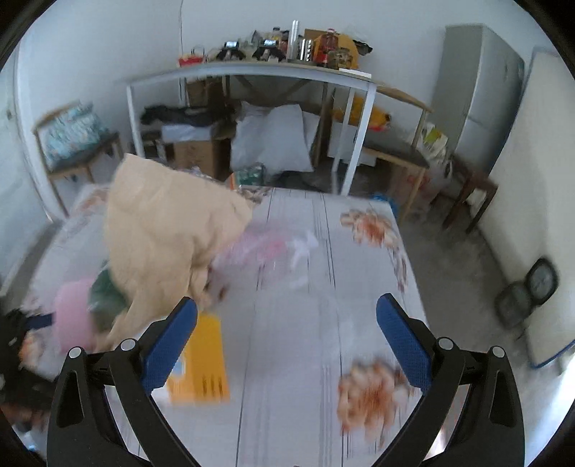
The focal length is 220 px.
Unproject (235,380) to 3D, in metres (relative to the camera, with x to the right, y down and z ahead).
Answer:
(-0.056, 0.161, 0.203)

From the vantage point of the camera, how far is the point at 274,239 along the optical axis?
1.180 ft

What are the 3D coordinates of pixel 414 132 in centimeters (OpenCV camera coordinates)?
(126.7, -102.6, 174.1)

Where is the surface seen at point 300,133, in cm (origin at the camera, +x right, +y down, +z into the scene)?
(9.9, -69.2, 137.5)

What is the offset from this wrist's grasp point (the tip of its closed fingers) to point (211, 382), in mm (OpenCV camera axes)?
(-60, 79, 11)

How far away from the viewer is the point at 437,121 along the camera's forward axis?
156.5cm

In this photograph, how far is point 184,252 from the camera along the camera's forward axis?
22.1 centimetres

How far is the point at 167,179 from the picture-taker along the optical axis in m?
0.19

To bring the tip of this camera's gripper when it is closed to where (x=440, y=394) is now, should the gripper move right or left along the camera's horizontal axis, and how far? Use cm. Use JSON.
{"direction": "right", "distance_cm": 4.5}

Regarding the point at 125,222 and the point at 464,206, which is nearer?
the point at 125,222

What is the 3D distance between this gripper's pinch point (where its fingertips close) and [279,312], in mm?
156

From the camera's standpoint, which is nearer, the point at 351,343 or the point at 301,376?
the point at 301,376

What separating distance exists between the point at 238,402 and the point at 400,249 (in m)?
0.36

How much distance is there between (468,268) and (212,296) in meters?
1.50

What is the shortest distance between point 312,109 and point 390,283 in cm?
153.3

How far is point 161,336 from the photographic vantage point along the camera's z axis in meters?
0.07

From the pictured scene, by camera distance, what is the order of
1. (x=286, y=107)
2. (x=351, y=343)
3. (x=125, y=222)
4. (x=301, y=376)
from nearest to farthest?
1. (x=125, y=222)
2. (x=301, y=376)
3. (x=351, y=343)
4. (x=286, y=107)

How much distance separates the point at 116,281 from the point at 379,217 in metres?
0.46

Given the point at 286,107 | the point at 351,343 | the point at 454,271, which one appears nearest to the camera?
the point at 351,343

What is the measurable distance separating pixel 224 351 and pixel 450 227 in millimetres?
1740

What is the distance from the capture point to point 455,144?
1355 mm

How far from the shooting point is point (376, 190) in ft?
5.02

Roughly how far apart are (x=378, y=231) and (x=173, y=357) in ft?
1.32

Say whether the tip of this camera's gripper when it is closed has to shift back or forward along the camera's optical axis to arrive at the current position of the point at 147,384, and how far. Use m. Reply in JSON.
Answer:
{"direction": "back", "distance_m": 0.077}

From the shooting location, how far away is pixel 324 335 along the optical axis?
25.4cm

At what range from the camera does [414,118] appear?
174.4 centimetres

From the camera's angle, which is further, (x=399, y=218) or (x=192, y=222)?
(x=399, y=218)
